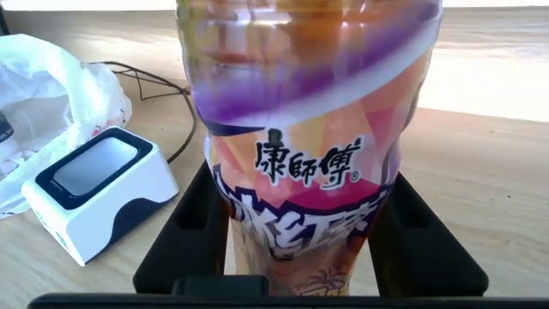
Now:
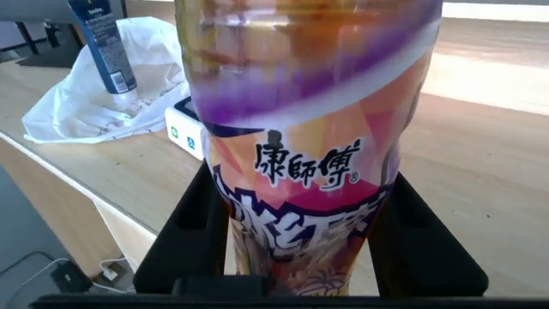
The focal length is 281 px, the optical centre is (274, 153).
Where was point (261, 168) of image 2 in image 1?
moved
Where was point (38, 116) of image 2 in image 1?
out of view
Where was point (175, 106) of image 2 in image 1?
[40, 174]
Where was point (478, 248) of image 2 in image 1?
out of view
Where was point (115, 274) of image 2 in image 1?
out of view
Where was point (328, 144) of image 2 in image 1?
moved
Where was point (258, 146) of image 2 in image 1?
moved
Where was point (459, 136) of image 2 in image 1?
[455, 163]
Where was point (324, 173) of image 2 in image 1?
moved
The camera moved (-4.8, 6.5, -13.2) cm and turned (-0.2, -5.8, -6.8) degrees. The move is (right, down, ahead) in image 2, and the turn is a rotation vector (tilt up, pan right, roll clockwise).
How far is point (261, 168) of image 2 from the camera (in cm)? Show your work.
Match in image 1: it moved, so can't triangulate
Depth by eye ≈ 7.1 cm
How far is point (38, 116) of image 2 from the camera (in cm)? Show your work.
Match in image 1: out of view, so can't triangulate
Depth by eye ≈ 48.6 cm
